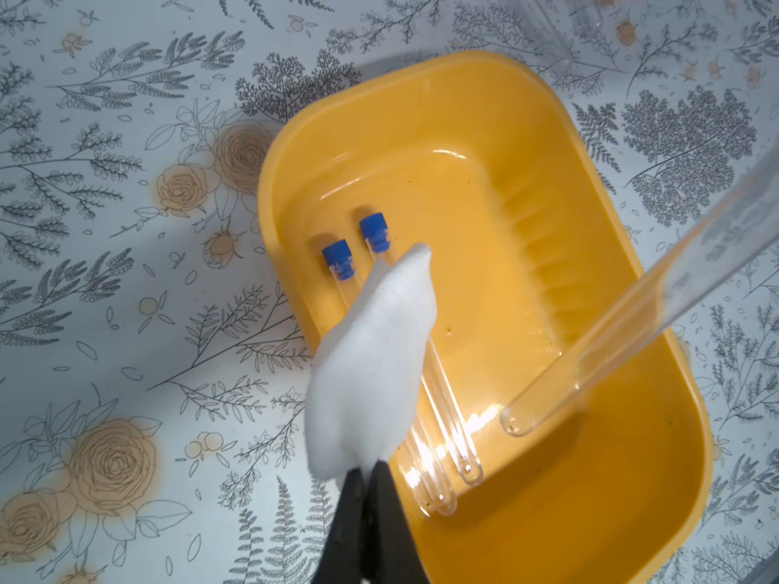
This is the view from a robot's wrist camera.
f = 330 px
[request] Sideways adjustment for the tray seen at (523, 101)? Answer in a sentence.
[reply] The sideways correction needed to align the end effector with the tray seen at (523, 101) is 8.4 centimetres to the right.
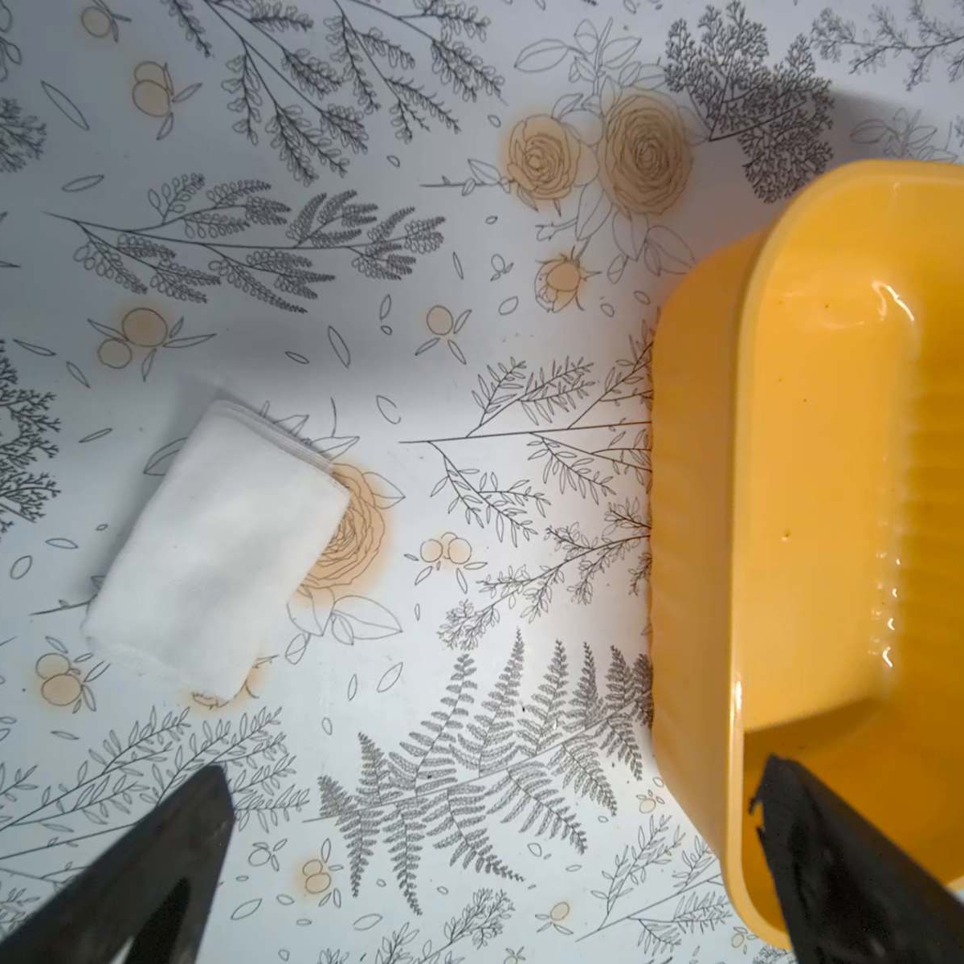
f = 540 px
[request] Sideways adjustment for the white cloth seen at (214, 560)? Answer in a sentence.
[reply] The sideways correction needed to align the end effector with the white cloth seen at (214, 560) is 8.5 centimetres to the left.
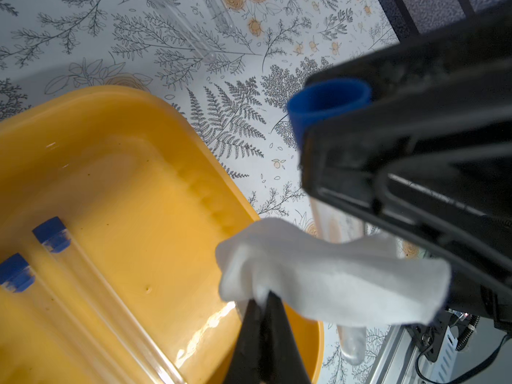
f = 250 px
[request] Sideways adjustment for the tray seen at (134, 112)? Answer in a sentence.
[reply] The sideways correction needed to align the end effector with the tray seen at (134, 112) is 8.7 centimetres to the left.
